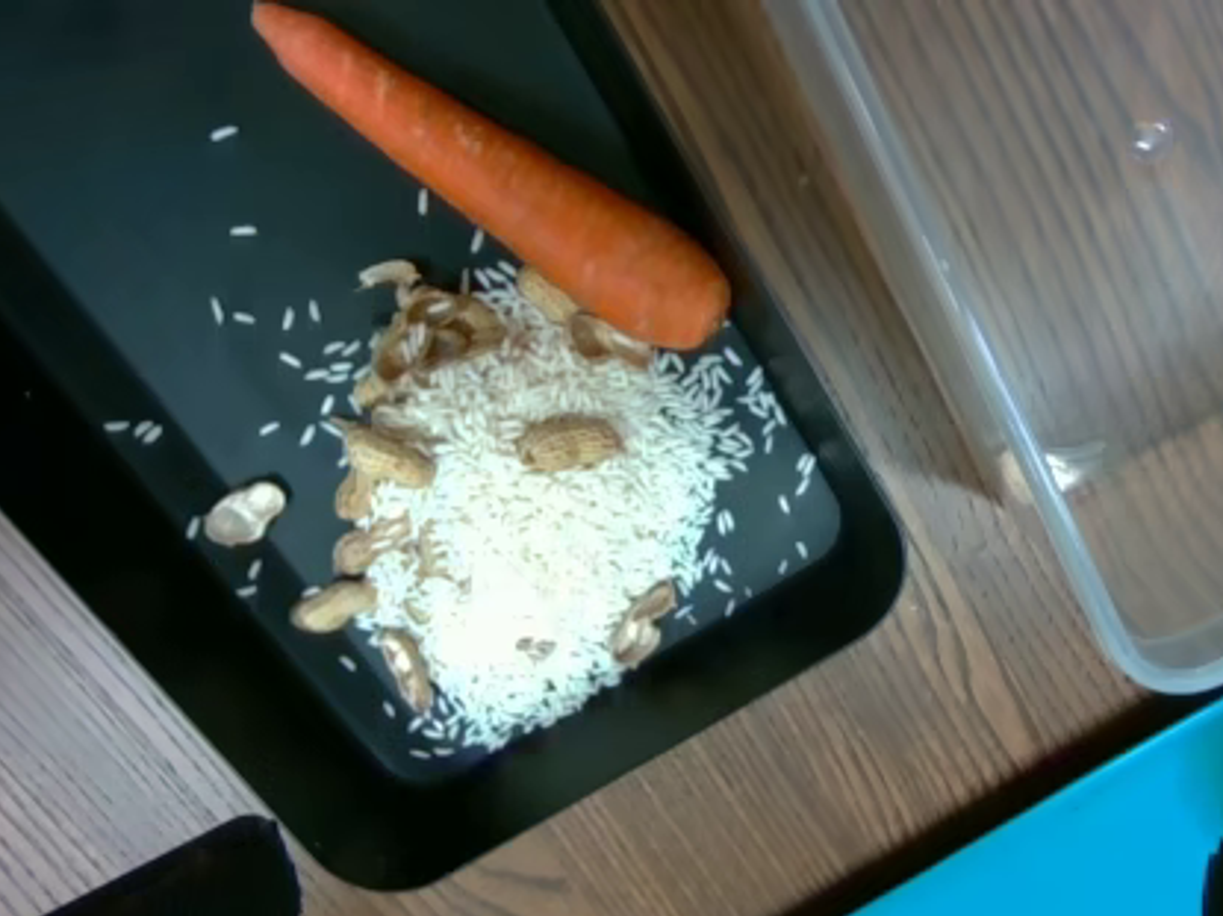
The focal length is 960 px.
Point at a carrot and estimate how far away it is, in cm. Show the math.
Position in the image: (635, 269)
Edges: (274, 54), (721, 322)
Apparent size = √((721 − 274)² + (322 − 54)²) = 521 px
Actual size ≈ 12.6 cm
Depth = focal length × actual size ÷ apparent size = 960 × 12.6 ÷ 521 = 23.2 cm
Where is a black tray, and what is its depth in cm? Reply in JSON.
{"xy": [25, 181], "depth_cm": 24.4}
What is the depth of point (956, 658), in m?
0.31
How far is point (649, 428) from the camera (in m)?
0.27
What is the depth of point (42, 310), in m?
0.25
